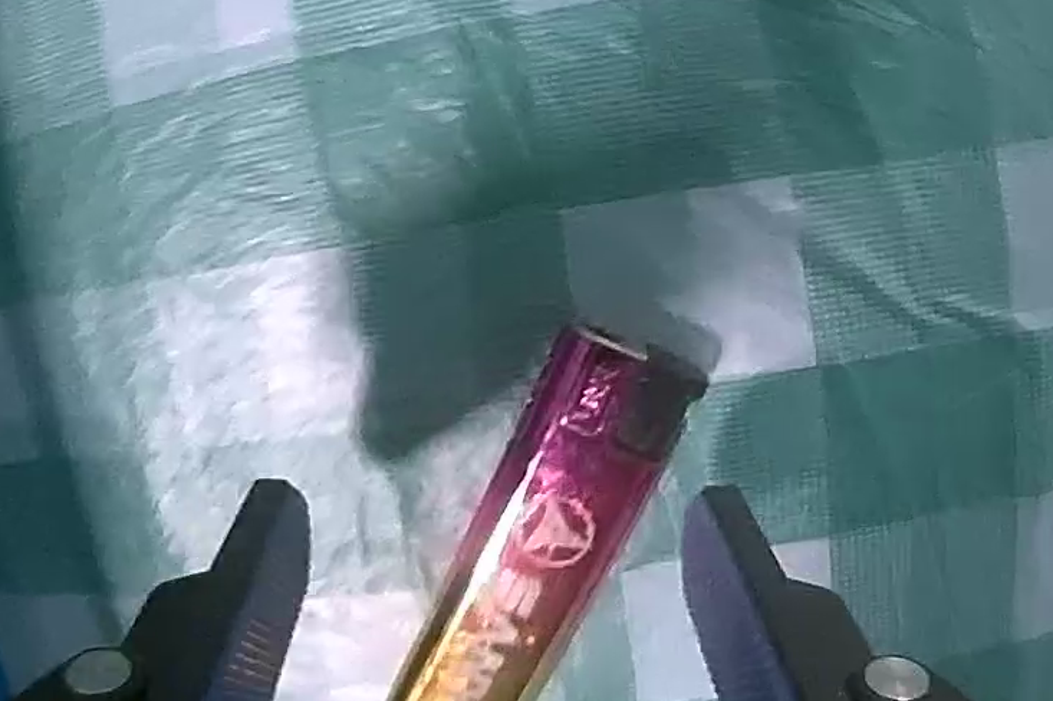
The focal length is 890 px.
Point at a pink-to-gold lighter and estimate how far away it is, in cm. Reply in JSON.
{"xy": [546, 548], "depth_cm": 12.9}
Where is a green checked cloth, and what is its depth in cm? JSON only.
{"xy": [956, 73], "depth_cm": 11.8}
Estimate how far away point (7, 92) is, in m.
0.140
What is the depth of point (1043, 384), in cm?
12.3
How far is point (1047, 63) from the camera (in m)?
0.115
